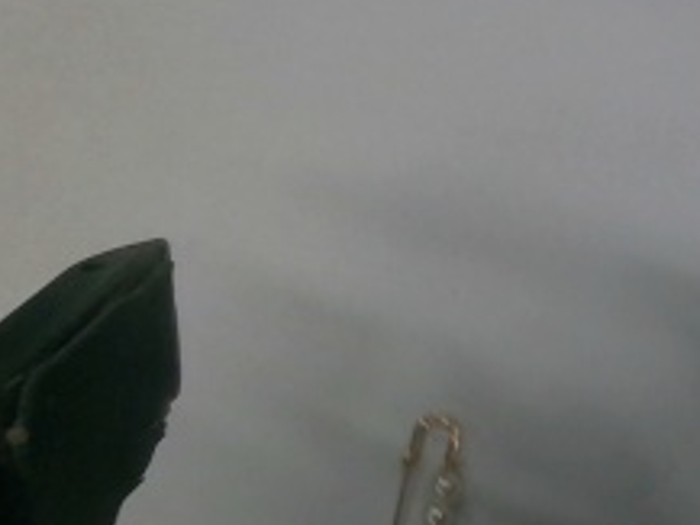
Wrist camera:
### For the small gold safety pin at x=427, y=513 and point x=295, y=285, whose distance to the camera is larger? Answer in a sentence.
Point x=295, y=285 is deeper.

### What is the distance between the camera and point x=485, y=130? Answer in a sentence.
That's 16.9 centimetres.

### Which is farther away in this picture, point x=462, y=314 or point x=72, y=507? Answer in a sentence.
The more distant is point x=462, y=314.

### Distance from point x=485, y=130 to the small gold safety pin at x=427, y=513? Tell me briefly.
Somewhere around 9.0 centimetres.

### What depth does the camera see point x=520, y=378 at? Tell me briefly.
Approximately 13.8 centimetres.

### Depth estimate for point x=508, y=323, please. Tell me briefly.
Close to 14.4 centimetres.

